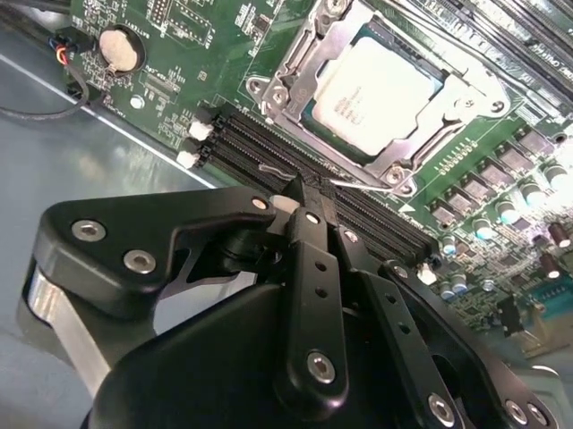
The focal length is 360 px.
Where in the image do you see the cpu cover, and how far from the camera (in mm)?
(304, 54), 153 mm

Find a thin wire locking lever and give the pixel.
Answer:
(358,185)

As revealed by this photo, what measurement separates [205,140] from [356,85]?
3.16 inches

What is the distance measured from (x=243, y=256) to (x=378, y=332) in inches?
1.79

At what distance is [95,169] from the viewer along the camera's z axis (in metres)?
0.18

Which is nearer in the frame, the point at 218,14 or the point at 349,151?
the point at 218,14

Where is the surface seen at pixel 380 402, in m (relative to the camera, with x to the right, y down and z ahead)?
(0.019, 0.038, 0.070)

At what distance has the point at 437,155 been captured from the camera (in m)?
0.17

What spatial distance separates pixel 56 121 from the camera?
18.2 cm

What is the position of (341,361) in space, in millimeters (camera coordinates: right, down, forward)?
(11, 28, 66)

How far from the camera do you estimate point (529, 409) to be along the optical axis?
3.17 inches

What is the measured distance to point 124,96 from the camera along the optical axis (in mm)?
194

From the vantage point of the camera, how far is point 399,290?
0.11 meters

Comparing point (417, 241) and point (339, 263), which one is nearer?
point (339, 263)

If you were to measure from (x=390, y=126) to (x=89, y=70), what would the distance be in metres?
0.16

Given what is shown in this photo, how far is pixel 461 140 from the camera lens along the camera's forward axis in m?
0.17

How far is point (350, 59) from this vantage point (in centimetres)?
14.9

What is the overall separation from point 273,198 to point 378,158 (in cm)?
6.9
